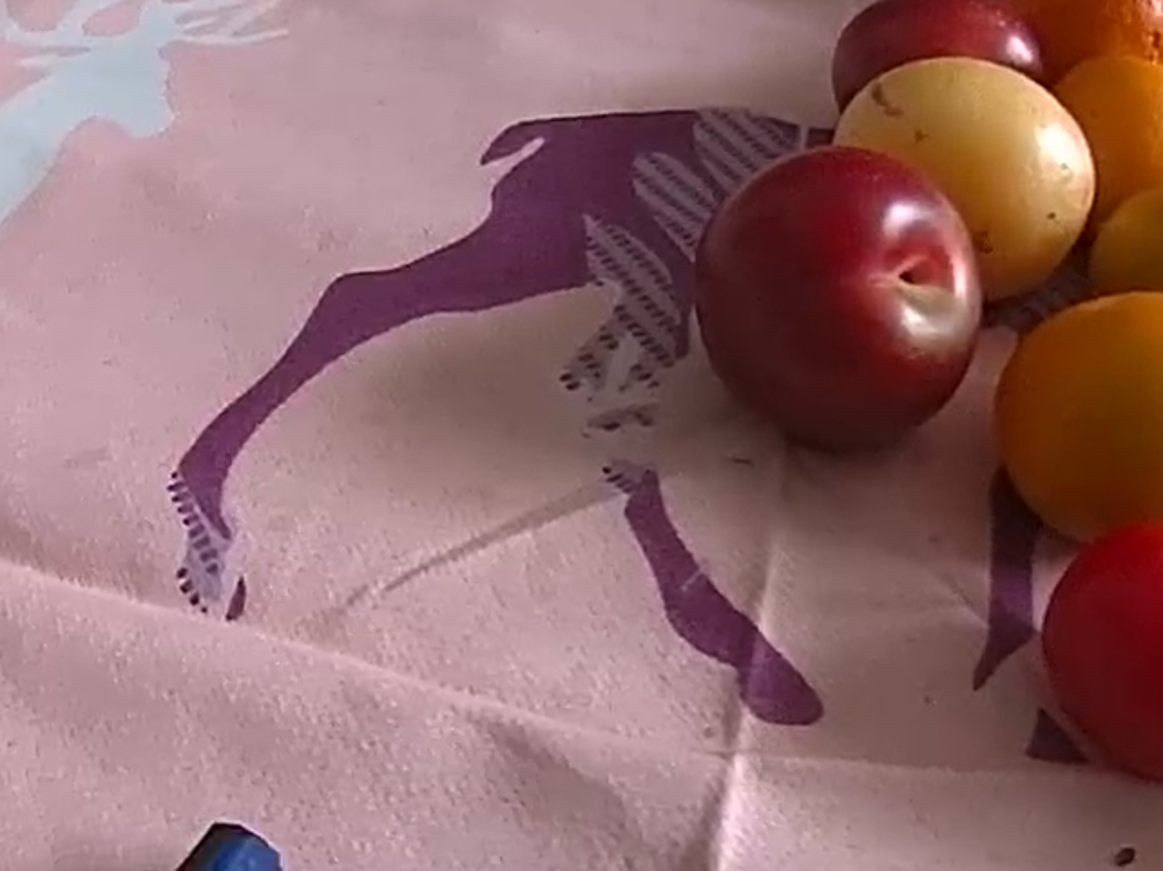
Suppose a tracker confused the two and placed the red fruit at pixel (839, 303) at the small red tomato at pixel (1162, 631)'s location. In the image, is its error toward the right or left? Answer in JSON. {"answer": "right"}
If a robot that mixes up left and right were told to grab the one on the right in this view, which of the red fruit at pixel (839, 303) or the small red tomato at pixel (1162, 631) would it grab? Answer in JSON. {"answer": "the red fruit"}
